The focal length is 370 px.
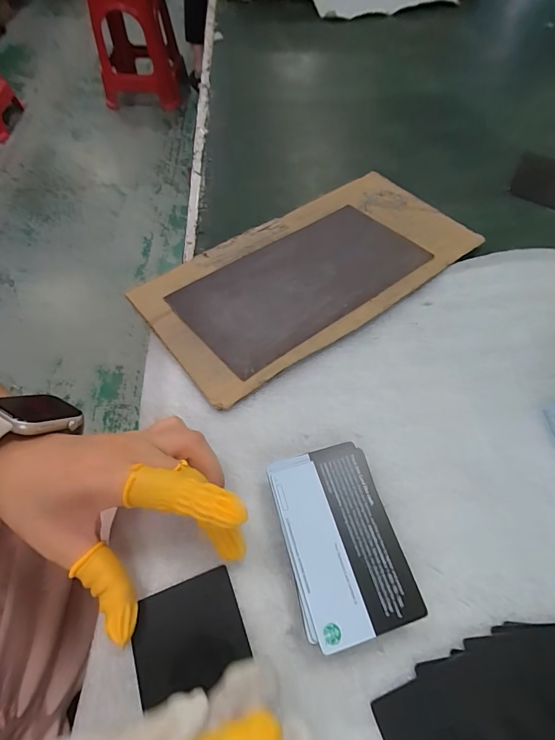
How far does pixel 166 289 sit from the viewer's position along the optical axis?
0.291 meters

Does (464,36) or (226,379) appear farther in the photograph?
(464,36)

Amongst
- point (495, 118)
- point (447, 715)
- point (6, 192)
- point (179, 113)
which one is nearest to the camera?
point (447, 715)

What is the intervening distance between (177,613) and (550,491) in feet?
0.739

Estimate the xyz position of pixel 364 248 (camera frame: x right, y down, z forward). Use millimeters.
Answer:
(75, -105, 319)

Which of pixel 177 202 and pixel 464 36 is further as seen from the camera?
pixel 177 202

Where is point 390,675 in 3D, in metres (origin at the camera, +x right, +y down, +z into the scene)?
(0.054, 0.147, 0.178)

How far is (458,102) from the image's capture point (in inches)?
18.09

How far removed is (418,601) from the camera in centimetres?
17.8

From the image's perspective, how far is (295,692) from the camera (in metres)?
0.174

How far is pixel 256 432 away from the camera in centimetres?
24.3

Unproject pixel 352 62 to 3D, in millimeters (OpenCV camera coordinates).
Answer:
(105, -430, 519)

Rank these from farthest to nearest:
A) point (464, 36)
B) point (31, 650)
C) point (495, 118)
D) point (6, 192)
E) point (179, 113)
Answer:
point (179, 113) > point (6, 192) > point (464, 36) > point (495, 118) > point (31, 650)

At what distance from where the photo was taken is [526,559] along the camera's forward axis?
0.205 m

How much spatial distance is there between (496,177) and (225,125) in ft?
1.003

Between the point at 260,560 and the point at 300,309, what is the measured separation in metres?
0.171

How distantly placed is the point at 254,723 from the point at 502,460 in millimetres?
196

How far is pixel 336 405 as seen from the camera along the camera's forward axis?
253 millimetres

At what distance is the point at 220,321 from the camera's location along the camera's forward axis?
0.274 meters

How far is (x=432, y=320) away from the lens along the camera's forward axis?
0.287 meters

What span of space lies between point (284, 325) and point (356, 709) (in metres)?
0.218

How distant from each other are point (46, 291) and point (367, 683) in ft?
4.694
